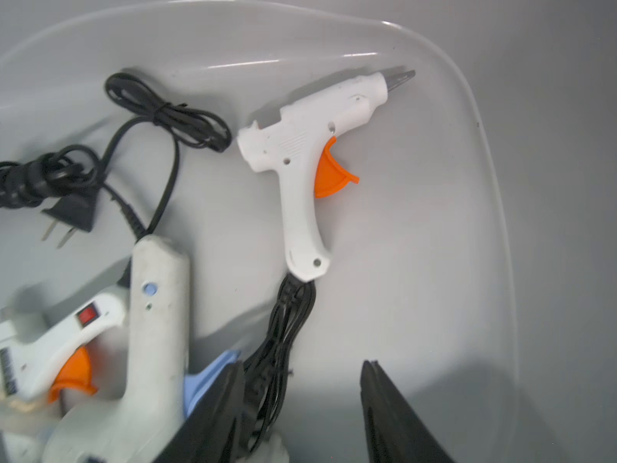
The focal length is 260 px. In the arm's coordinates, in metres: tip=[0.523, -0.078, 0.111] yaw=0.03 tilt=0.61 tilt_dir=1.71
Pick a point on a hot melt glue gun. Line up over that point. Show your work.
Hot melt glue gun: at (305, 160)
Going straight down, the gripper lands at: (310, 324)
Error right in the image ≈ -0.003 m
Error up in the image ≈ 0.100 m
Image right, in the arm's axes = (cos(yaw), sin(yaw)) = (cos(0.03), sin(0.03)) = (1.000, 0.030)
Image up, in the arm's axes = (-sin(yaw), cos(yaw)) = (-0.030, 1.000)
Move = error right × image right + error up × image up = -0.003 × (1.000, 0.030) + 0.100 × (-0.030, 1.000) = (-0.006, 0.100) m
New position = tip + move = (0.523, -0.078) + (-0.006, 0.100) = (0.517, 0.022) m
Length of the move = √((-0.006)² + 0.100²) = 0.100 m
Lined up before moving (within 0.02 m)? 0.100 ≥ 0.02, so no
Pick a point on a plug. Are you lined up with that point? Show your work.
Plug: at (68, 213)
Going straight down, the gripper lands at: (310, 324)
Error right in the image ≈ -0.174 m
Error up in the image ≈ 0.070 m
Image right, in the arm's axes = (cos(yaw), sin(yaw)) = (cos(0.03), sin(0.03)) = (1.000, 0.030)
Image up, in the arm's axes = (-sin(yaw), cos(yaw)) = (-0.030, 1.000)
Move = error right × image right + error up × image up = -0.174 × (1.000, 0.030) + 0.070 × (-0.030, 1.000) = (-0.176, 0.065) m
New position = tip + move = (0.523, -0.078) + (-0.176, 0.065) = (0.347, -0.013) m
Length of the move = √((-0.176)² + 0.065²) = 0.188 m
Lined up (within 0.02 m)? 0.188 ≥ 0.02, so no
